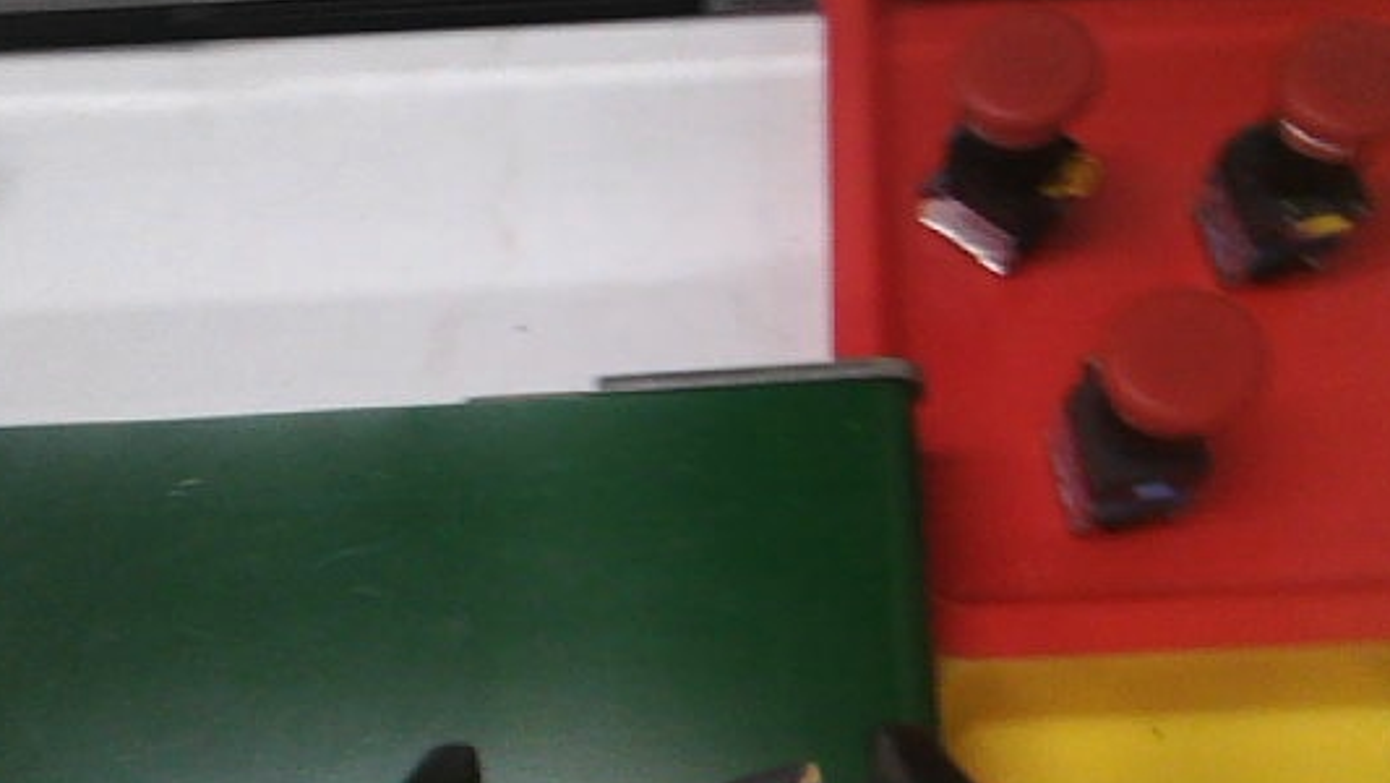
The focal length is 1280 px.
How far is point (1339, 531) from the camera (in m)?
0.355
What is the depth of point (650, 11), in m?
0.444
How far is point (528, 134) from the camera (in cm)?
42.9
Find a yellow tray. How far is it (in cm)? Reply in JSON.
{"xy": [1104, 752], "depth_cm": 33.9}
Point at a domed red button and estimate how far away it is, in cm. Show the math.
Position in the image: (1180, 358)
Edge pixels: (1181, 291), (1181, 437)
Span in pixels = 437 - 291 = 146 px
Real span ~ 3.5 cm
Depth = focal length * real span / span in pixels = 1280 * 3.5 / 146 = 30.7 cm
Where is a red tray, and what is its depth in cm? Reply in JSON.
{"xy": [1346, 518], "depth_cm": 35.6}
